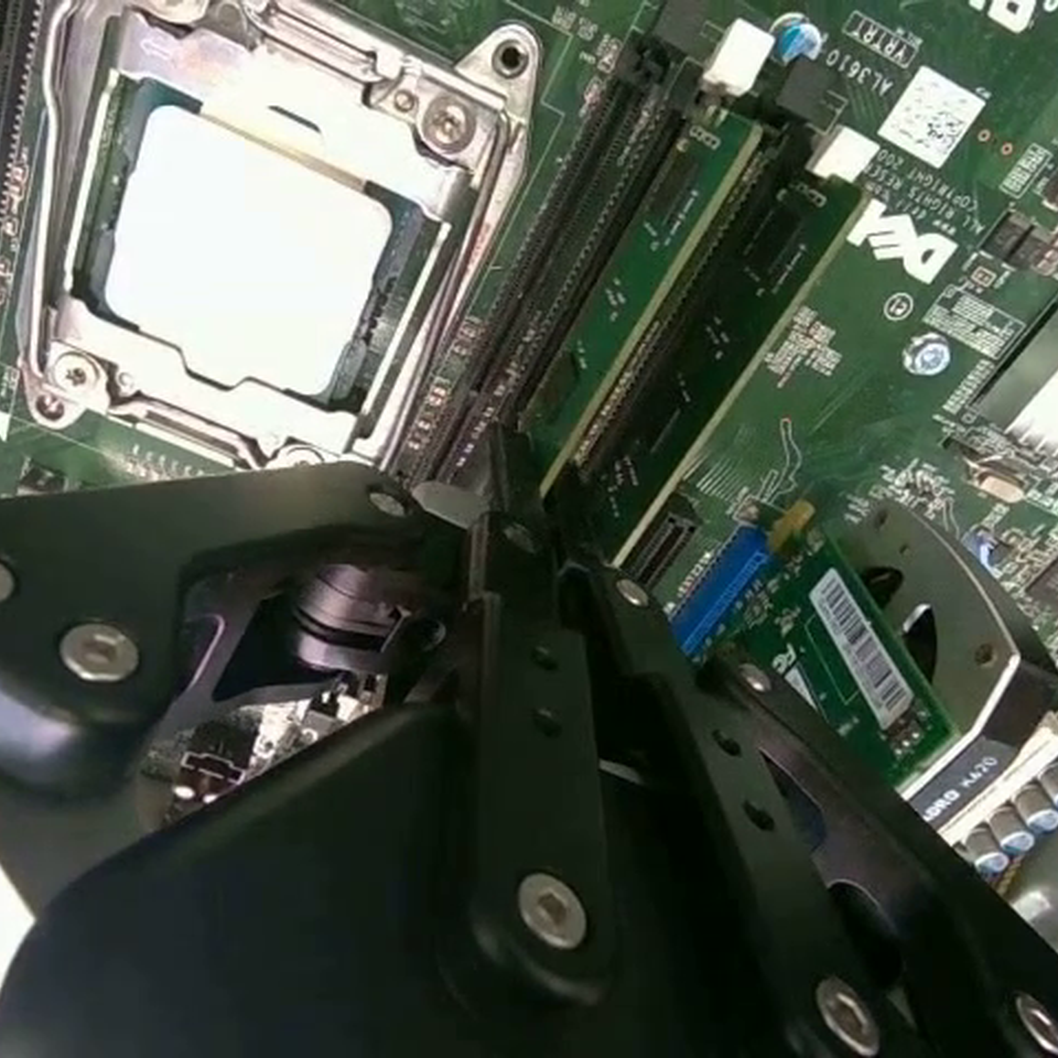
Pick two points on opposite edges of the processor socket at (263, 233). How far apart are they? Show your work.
Physical size ≈ 7.7 cm
Opposite edges: (46, 209), (481, 258)
Size in the image = √((481 − 46)² + (258 − 209)²) = 438 px
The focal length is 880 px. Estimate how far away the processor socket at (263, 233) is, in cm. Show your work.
Depth = focal length × physical size ÷ size in the image = 880 × 7.7 ÷ 438 = 15.5 cm
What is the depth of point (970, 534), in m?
0.182
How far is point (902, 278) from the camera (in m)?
0.156
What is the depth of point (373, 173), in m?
0.144
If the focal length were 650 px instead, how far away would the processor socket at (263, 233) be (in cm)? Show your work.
Depth = focal length × physical size ÷ size in the image = 650 × 7.7 ÷ 438 = 11.4 cm
